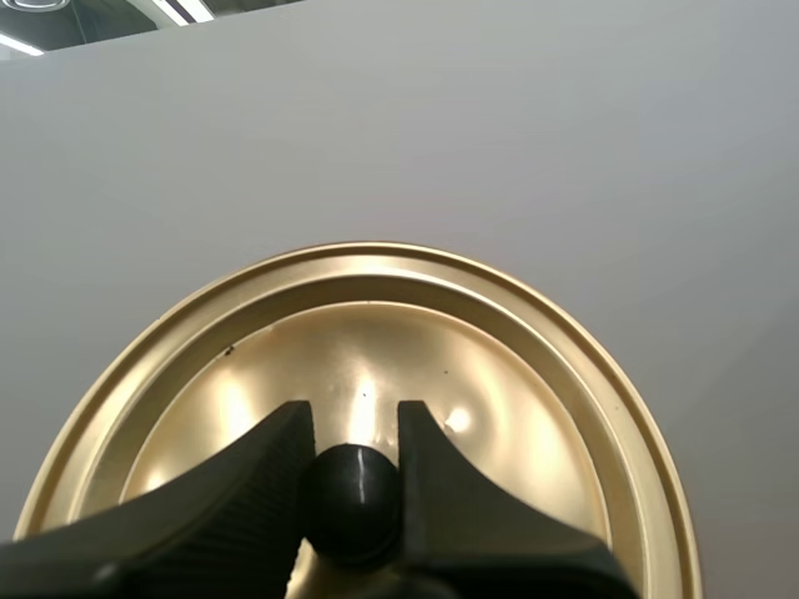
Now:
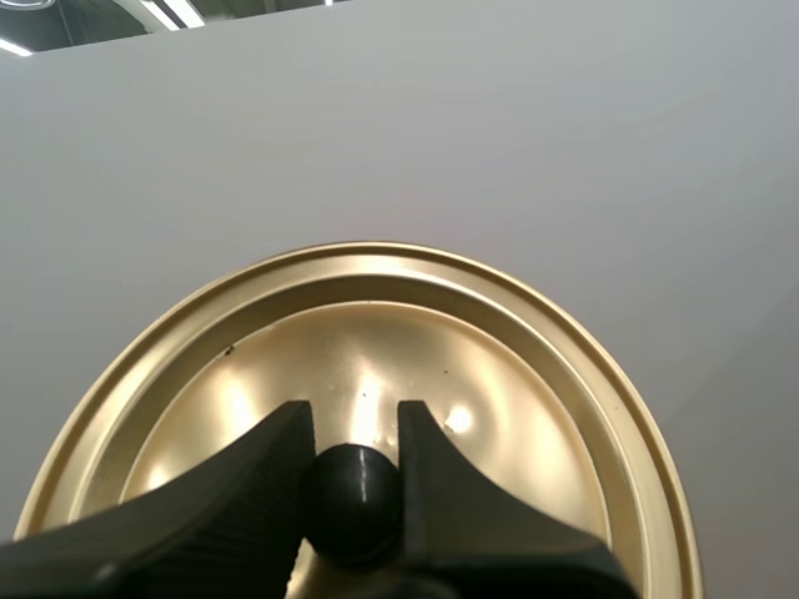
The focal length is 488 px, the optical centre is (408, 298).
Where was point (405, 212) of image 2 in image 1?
[418, 203]
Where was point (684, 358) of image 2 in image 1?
[704, 347]
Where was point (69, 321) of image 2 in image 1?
[87, 316]
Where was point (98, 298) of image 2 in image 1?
[115, 294]
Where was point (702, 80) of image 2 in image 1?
[722, 61]
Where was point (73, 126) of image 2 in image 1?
[87, 123]
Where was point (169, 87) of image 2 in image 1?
[180, 82]
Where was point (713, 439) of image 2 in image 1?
[734, 429]
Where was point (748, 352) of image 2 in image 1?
[770, 340]
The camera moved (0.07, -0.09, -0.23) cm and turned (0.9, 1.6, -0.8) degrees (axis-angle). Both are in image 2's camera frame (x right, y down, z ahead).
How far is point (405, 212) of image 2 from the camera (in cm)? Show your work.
Same point in image 1: (418, 203)
Lens distortion: small
With the camera's turn undone = (418, 203) rotated by (-0.9, -1.6, 0.8) degrees = (406, 211)
Parallax in x = 406 - 405 = 1 px, too small to triangulate
Depth ≈ 45.1 cm
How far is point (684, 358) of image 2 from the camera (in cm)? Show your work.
Same point in image 1: (704, 347)
Lens distortion: small
With the camera's turn undone = (704, 347) rotated by (-0.9, -1.6, 0.8) degrees = (685, 358)
Parallax in x = 685 - 684 = 1 px, too small to triangulate
Depth ≈ 51.2 cm
